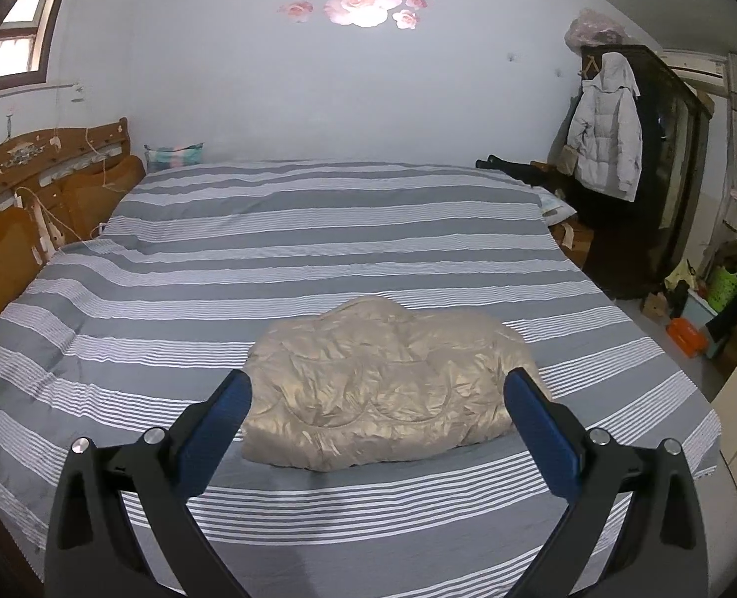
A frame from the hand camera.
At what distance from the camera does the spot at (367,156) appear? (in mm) It's roughly 1619 millimetres from the lens.
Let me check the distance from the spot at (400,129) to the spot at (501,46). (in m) 0.929 metres
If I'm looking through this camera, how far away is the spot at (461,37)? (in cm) Approximately 126.7 centimetres.
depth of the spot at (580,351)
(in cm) It's roughly 66.7 centimetres from the lens.
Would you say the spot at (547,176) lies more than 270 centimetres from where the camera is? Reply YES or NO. NO
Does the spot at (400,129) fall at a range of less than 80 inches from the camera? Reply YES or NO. YES
